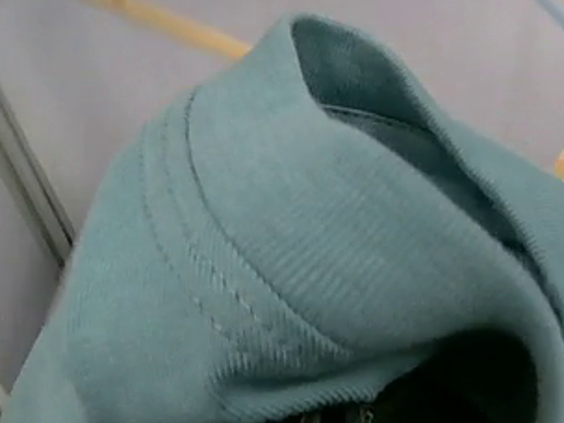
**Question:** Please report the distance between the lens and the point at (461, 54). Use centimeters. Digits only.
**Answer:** 68.3

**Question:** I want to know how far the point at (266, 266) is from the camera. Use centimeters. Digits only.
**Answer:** 7.8

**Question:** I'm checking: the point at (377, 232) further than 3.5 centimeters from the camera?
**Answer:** yes

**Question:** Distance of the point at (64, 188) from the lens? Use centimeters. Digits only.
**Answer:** 81.0

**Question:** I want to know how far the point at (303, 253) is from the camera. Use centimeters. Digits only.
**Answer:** 7.8

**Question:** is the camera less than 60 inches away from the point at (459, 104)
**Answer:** yes

